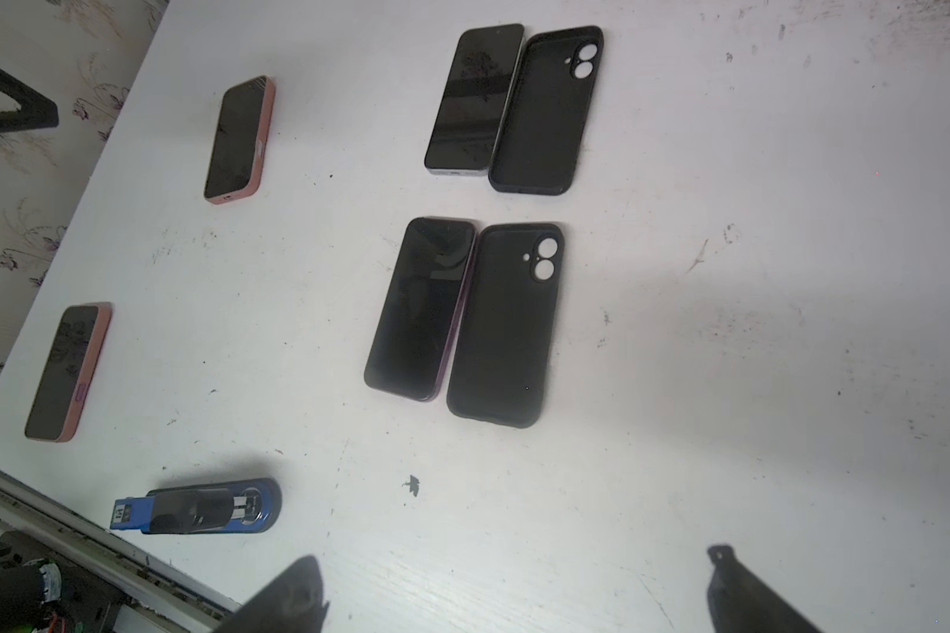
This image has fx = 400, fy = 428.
**Question:** From the camera's perspective, should a hand pushing the bare black phone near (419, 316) sideways away from the gripper start on its right or left side?
A: right B: left
**Answer:** A

**Question:** Suppose a grasp at the current spot misses the bare black phone. Seen from the camera, which side of the empty grasp is the bare black phone on, right or left?
A: right B: left
**Answer:** B

